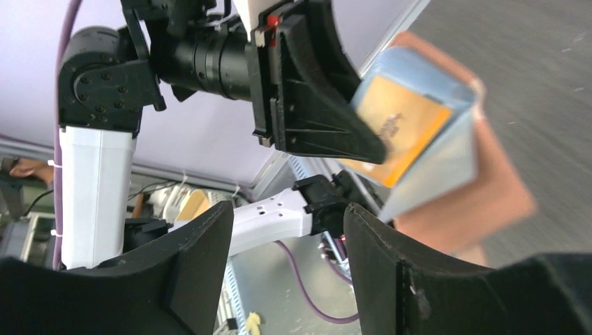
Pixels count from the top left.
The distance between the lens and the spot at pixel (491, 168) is 6.2 inches.
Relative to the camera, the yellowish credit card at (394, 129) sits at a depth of 8.2 inches.
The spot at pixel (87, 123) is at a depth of 9.3 inches.
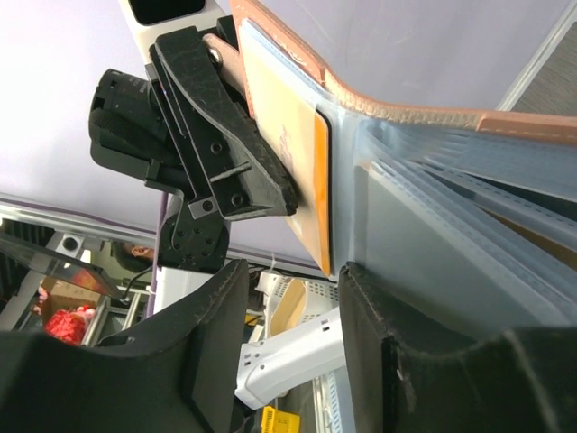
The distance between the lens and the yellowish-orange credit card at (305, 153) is 5.0 inches.
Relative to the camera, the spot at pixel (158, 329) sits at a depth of 3.2 inches.
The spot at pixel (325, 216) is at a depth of 5.3 inches.
